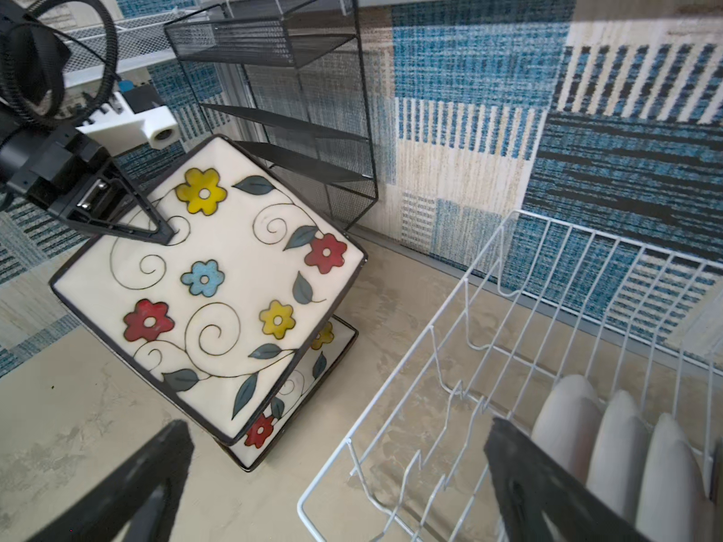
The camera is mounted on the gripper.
Operator: Where in the image can you see any round plates? If it isn't there, say "absent".
Robot: (x=614, y=450)
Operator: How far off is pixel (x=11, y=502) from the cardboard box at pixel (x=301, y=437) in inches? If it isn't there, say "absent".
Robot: absent
